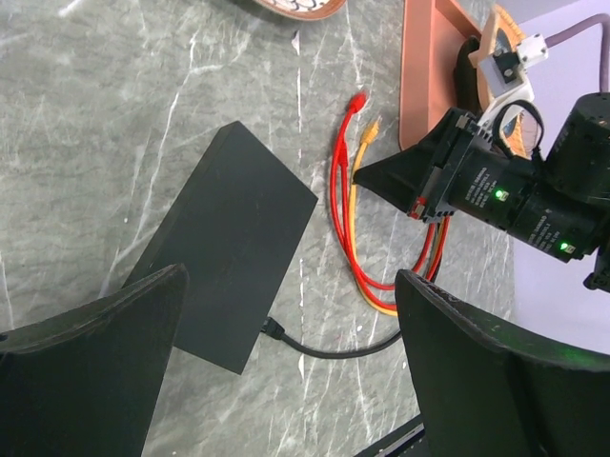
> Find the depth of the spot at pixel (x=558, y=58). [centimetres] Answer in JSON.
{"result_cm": 74.0}
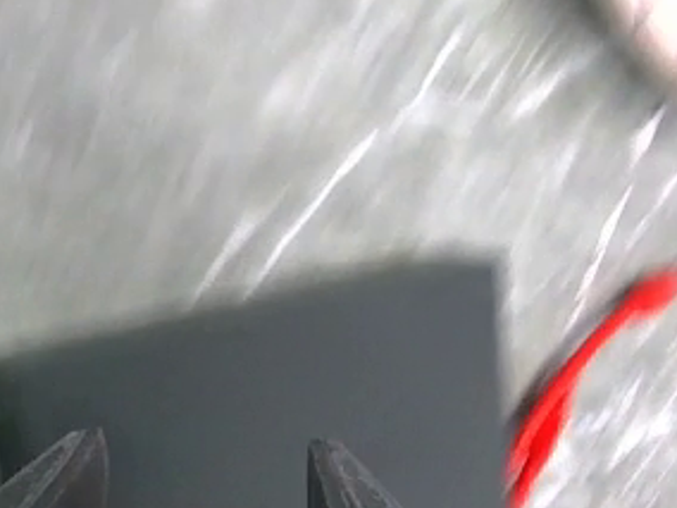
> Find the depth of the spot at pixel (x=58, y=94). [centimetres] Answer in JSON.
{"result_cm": 22.6}
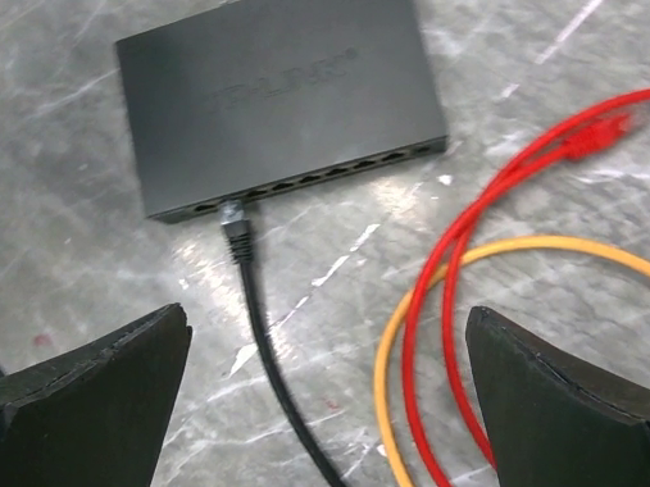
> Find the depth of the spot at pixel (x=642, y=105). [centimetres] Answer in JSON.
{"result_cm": 24.6}
